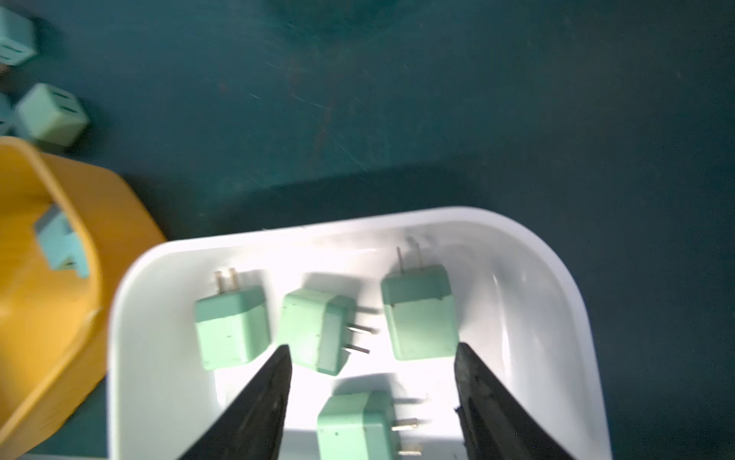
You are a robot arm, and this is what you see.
(1) Length of the straight line joining the point at [581, 137] and the point at [169, 367]? (Unit: centimetres) Reply in plain English.
Solution: It's about 31.2 centimeters.
(2) How far does the point at [596, 300] lie from the point of view of this shot? (Unit: centimetres) Reply in plain English.
Solution: 15.9 centimeters.
(3) How far is the point at [118, 327] from me, looking through this camera? (Unit: centimetres) Reply in plain English.
Solution: The point at [118, 327] sits about 15.4 centimeters away.
(4) the point at [544, 410] or the point at [241, 111] nearer to camera
Reply in plain English.
Solution: The point at [544, 410] is closer to the camera.
